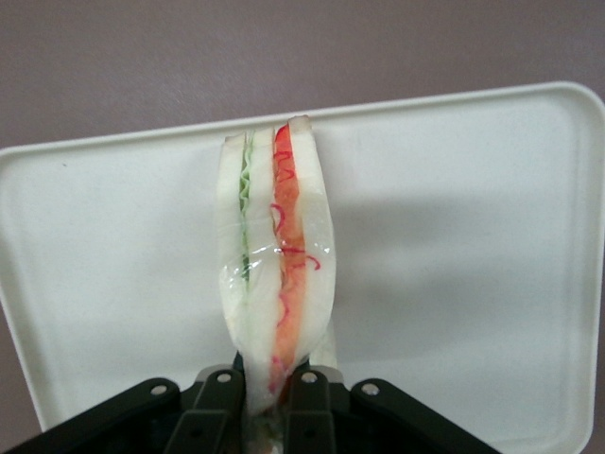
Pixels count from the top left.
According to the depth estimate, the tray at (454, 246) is 23.5 cm from the camera.
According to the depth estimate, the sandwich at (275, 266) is 13.8 cm from the camera.
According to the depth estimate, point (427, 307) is 24.3 cm from the camera.
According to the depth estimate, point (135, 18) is 20.7 cm from the camera.
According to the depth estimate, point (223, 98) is 21.6 cm from the camera.
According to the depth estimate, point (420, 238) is 23.3 cm from the camera.
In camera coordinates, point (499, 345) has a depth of 25.0 cm.
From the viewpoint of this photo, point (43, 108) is 21.6 cm away.
